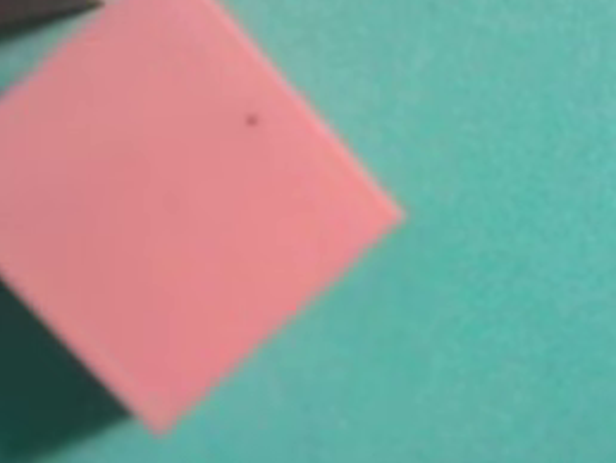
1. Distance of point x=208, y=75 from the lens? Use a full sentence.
The camera sees point x=208, y=75 at a depth of 10.4 cm.
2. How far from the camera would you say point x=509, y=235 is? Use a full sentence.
As far as I can tell, point x=509, y=235 is 13.2 cm from the camera.
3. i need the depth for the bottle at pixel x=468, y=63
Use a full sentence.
I can't answer that: there isn't a bottle in the photo.
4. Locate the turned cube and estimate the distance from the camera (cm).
x=156, y=187, 10.4 cm
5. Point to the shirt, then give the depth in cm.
This photo doesn't show any shirt.
